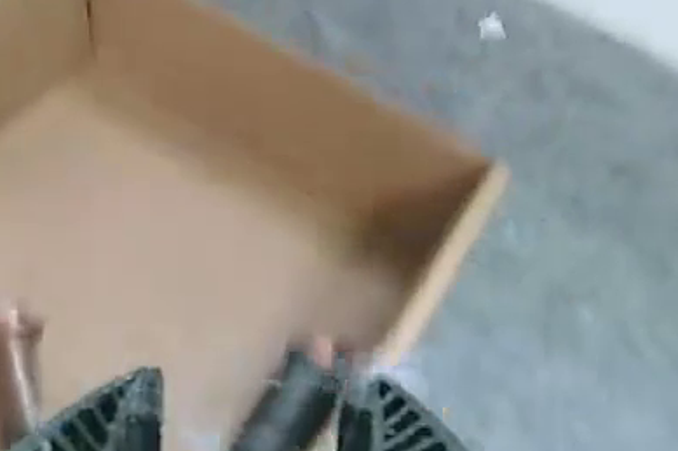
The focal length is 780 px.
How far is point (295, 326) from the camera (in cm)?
23.3
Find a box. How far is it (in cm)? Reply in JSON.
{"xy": [88, 148], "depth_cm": 25.9}
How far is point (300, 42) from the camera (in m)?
0.300
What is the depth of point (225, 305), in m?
0.234
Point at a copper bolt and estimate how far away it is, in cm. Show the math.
Position in the image: (6, 331)
Endpoints: (3, 444), (8, 302)
Span in the image = sqrt((8 - 3)**2 + (444 - 302)**2) = 142 px
Physical span ~ 3.7 cm
Depth = focal length * physical span / span in the image = 780 * 3.7 / 142 = 20.3 cm
